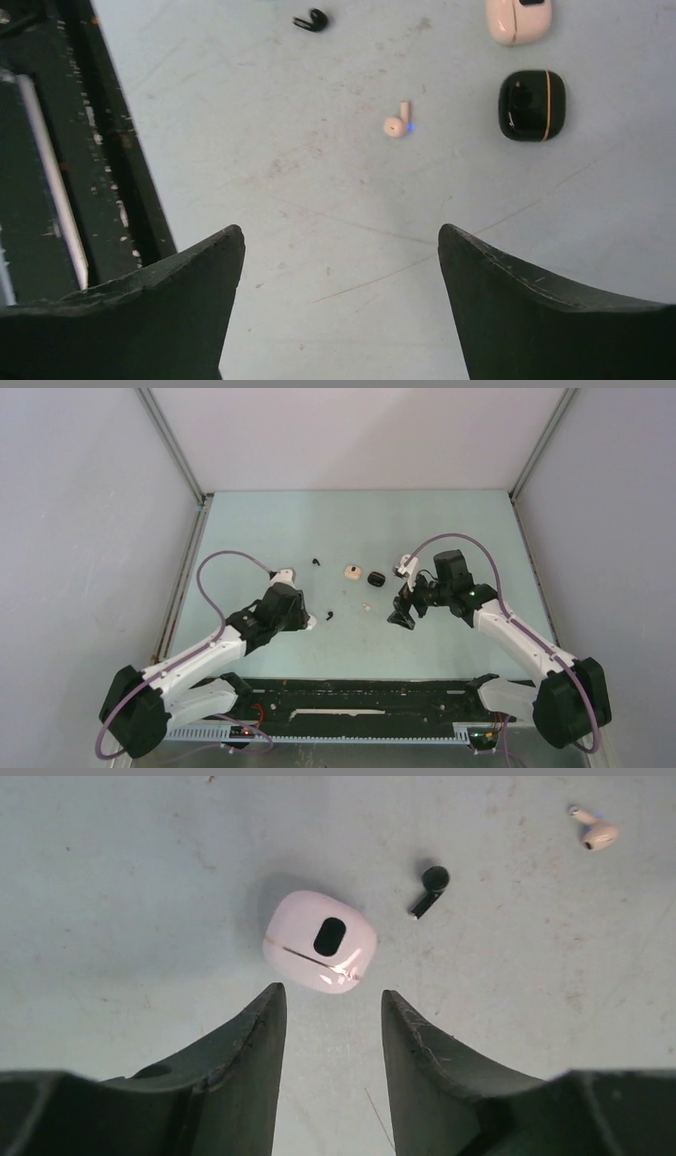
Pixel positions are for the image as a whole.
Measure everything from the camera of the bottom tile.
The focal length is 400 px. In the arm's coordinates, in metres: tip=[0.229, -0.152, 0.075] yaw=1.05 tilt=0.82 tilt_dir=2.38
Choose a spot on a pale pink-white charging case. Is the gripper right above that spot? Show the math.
Pale pink-white charging case: pixel (321, 940)
Where the gripper would land: (307, 978)
Error right in the picture ≈ 0.006 m
Error up in the picture ≈ 0.018 m
Picture right, in the arm's axes = (cos(yaw), sin(yaw)) = (cos(1.05), sin(1.05)) = (0.498, 0.867)
Picture up, in the arm's axes = (-sin(yaw), cos(yaw)) = (-0.867, 0.498)
Move = error right * picture right + error up * picture up = 0.006 * (0.498, 0.867) + 0.018 * (-0.867, 0.498) = (-0.013, 0.014) m
New position = tip + move = (0.229, -0.152) + (-0.013, 0.014) = (0.216, -0.138) m
Distance to move = sqrt((-0.013)^2 + 0.014^2) = 0.019 m
Lined up (within 0.02 m)? 0.019 < 0.02, so yes
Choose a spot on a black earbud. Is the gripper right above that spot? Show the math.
Black earbud: pixel (430, 888)
Where the gripper would land: (307, 978)
Error right in the picture ≈ 0.070 m
Error up in the picture ≈ 0.043 m
Picture right, in the arm's axes = (cos(yaw), sin(yaw)) = (cos(1.05), sin(1.05)) = (0.498, 0.867)
Picture up, in the arm's axes = (-sin(yaw), cos(yaw)) = (-0.867, 0.498)
Move = error right * picture right + error up * picture up = 0.070 * (0.498, 0.867) + 0.043 * (-0.867, 0.498) = (-0.002, 0.082) m
New position = tip + move = (0.229, -0.152) + (-0.002, 0.082) = (0.227, -0.070) m
Distance to move = sqrt((-0.002)^2 + 0.082^2) = 0.082 m
Lined up (within 0.02 m)? 0.082 >= 0.02, so no
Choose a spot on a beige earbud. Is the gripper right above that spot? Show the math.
Beige earbud: pixel (597, 832)
Where the gripper would land: (307, 978)
Error right in the picture ≈ 0.177 m
Error up in the picture ≈ 0.079 m
Picture right, in the arm's axes = (cos(yaw), sin(yaw)) = (cos(1.05), sin(1.05)) = (0.498, 0.867)
Picture up, in the arm's axes = (-sin(yaw), cos(yaw)) = (-0.867, 0.498)
Move = error right * picture right + error up * picture up = 0.177 * (0.498, 0.867) + 0.079 * (-0.867, 0.498) = (0.020, 0.193) m
New position = tip + move = (0.229, -0.152) + (0.020, 0.193) = (0.249, 0.041) m
Distance to move = sqrt(0.020^2 + 0.193^2) = 0.194 m
Lined up (within 0.02 m)? 0.194 >= 0.02, so no
